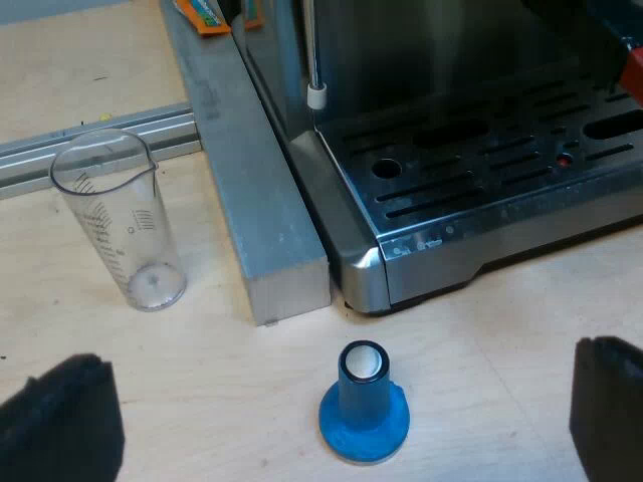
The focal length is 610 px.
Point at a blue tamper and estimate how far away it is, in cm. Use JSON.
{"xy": [365, 419], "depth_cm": 31.2}
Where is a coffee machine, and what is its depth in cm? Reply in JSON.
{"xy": [454, 145], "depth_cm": 41.4}
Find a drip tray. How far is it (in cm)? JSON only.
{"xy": [463, 181], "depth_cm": 39.0}
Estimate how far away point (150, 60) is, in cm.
59.5
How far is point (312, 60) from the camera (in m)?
0.390
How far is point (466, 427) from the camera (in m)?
0.341
